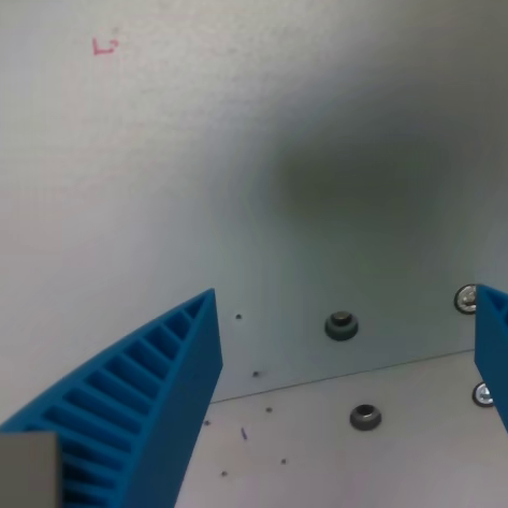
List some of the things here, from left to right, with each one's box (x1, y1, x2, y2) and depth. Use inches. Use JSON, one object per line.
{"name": "black rubber grommet", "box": [324, 311, 359, 342], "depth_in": 13.9}
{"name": "black rubber grommet", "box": [349, 404, 382, 432], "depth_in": 14.9}
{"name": "silver metal screw", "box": [454, 285, 477, 315], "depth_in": 13.8}

